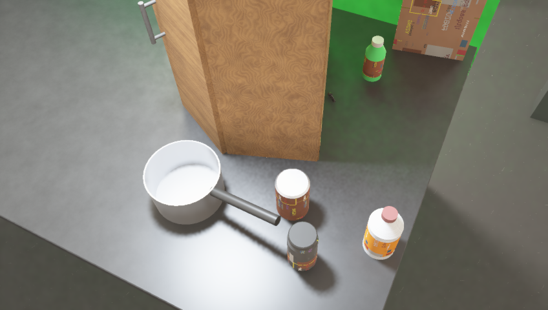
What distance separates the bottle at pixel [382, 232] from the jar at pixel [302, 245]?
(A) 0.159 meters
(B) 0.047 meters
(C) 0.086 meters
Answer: A
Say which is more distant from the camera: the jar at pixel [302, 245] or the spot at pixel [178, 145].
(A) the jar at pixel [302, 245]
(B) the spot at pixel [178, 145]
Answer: B
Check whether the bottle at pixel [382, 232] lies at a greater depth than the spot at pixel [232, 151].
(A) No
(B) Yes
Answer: A
